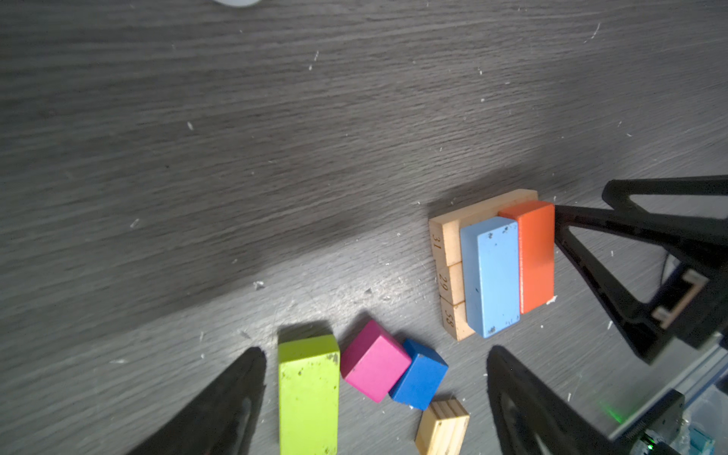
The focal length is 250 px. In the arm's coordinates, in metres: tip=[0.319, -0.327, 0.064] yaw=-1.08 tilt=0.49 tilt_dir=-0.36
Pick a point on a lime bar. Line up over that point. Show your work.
Lime bar: at (307, 357)
Where the gripper would land: (335, 303)
Offset right in the picture ≈ -0.018 m
Offset up in the picture ≈ -0.017 m
Picture right, in the arm's axes = (cos(yaw), sin(yaw)) = (cos(-1.08), sin(-1.08)) = (0.471, -0.882)
Picture up, in the arm's axes = (-sin(yaw), cos(yaw)) = (0.882, 0.471)
Move = offset right * picture right + offset up * picture up = -0.018 * (0.471, -0.882) + (-0.017) * (0.882, 0.471) = (-0.023, 0.008) m
New position = tip + move = (0.319, -0.327) + (-0.023, 0.008) = (0.296, -0.319) m
Length of the move = sqrt((-0.023)^2 + 0.008^2) = 0.024 m
Lined up before the move (within 0.02 m)? 0.024 >= 0.02, so no
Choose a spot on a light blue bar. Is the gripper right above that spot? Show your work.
Light blue bar: at (489, 239)
Where the gripper would land: (335, 303)
Offset right in the picture ≈ 0.076 m
Offset up in the picture ≈ 0.033 m
Picture right, in the arm's axes = (cos(yaw), sin(yaw)) = (cos(-1.08), sin(-1.08)) = (0.471, -0.882)
Picture up, in the arm's axes = (-sin(yaw), cos(yaw)) = (0.882, 0.471)
Move = offset right * picture right + offset up * picture up = 0.076 * (0.471, -0.882) + 0.033 * (0.882, 0.471) = (0.065, -0.051) m
New position = tip + move = (0.319, -0.327) + (0.065, -0.051) = (0.384, -0.378) m
Length of the move = sqrt(0.065^2 + (-0.051)^2) = 0.083 m
Lined up (within 0.02 m)? 0.083 >= 0.02, so no
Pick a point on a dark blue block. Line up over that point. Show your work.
Dark blue block: at (413, 391)
Where the gripper would land: (335, 303)
Offset right in the picture ≈ 0.043 m
Offset up in the picture ≈ -0.055 m
Picture right, in the arm's axes = (cos(yaw), sin(yaw)) = (cos(-1.08), sin(-1.08)) = (0.471, -0.882)
Picture up, in the arm's axes = (-sin(yaw), cos(yaw)) = (0.882, 0.471)
Move = offset right * picture right + offset up * picture up = 0.043 * (0.471, -0.882) + (-0.055) * (0.882, 0.471) = (-0.028, -0.064) m
New position = tip + move = (0.319, -0.327) + (-0.028, -0.064) = (0.291, -0.391) m
Length of the move = sqrt((-0.028)^2 + (-0.064)^2) = 0.070 m
Lined up before the move (within 0.02 m)? 0.070 >= 0.02, so no
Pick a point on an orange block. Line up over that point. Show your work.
Orange block: at (534, 214)
Where the gripper would land: (335, 303)
Offset right in the picture ≈ 0.107 m
Offset up in the picture ≈ 0.045 m
Picture right, in the arm's axes = (cos(yaw), sin(yaw)) = (cos(-1.08), sin(-1.08)) = (0.471, -0.882)
Picture up, in the arm's axes = (-sin(yaw), cos(yaw)) = (0.882, 0.471)
Move = offset right * picture right + offset up * picture up = 0.107 * (0.471, -0.882) + 0.045 * (0.882, 0.471) = (0.090, -0.073) m
New position = tip + move = (0.319, -0.327) + (0.090, -0.073) = (0.409, -0.400) m
Length of the move = sqrt(0.090^2 + (-0.073)^2) = 0.116 m
Lined up before the move (within 0.02 m)? 0.116 >= 0.02, so no
